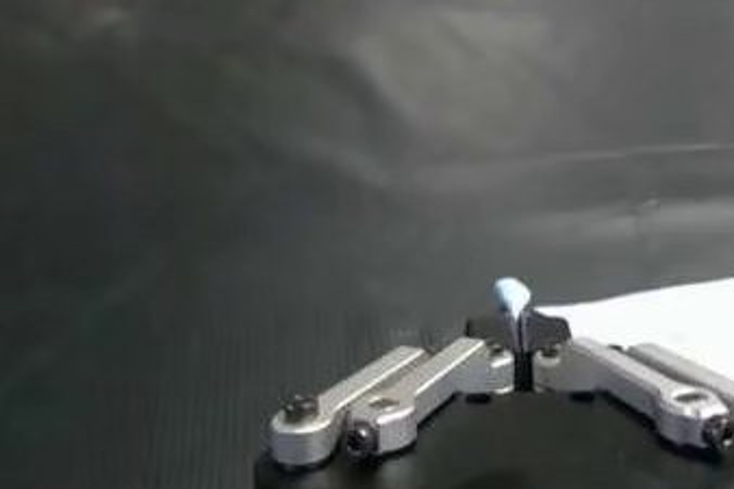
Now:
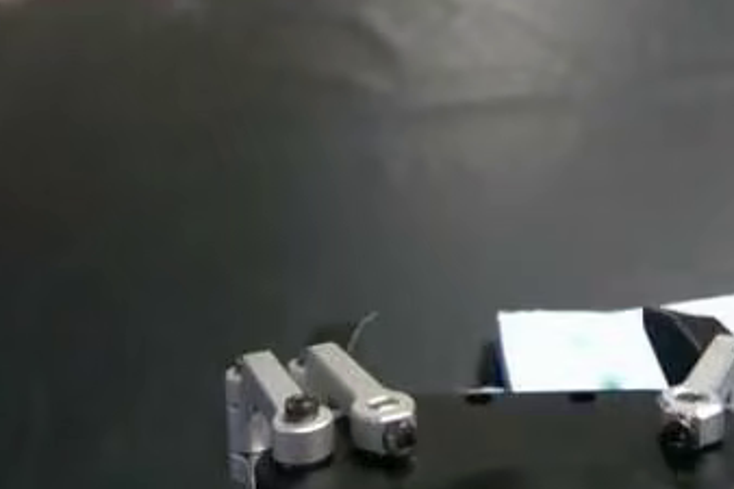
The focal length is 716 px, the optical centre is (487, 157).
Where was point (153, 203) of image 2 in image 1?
[17, 373]
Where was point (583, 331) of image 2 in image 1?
out of view
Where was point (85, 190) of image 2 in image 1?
out of view
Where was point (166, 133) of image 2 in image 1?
[56, 238]
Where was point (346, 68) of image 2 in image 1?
[324, 139]
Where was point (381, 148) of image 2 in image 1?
[368, 287]
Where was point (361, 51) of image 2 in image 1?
[346, 111]
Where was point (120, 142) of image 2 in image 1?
out of view
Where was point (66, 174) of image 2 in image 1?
out of view
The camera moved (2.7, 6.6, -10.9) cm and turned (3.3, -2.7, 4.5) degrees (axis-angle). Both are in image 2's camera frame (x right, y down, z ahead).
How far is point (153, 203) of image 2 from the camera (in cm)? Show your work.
Match in image 1: (17, 373)
Lens distortion: small
With the camera's turn undone = (17, 373) rotated by (-3.3, 2.7, -4.5) degrees = (74, 447)
Parallax in y = 447 - 203 = 244 px
Pixels from centre = 447 - 157 = 290 px
Depth = (focal length * move down - pixels from centre * move ahead) / parallax = (716 * 6.6 - 290 * (-10.9)) / 244 = (4725.6 - (-3161)) / 244 = 7886.6 / 244 = 32.3 cm
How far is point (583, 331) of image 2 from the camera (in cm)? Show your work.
Match in image 1: out of view, so can't triangulate
Depth: about 26.5 cm
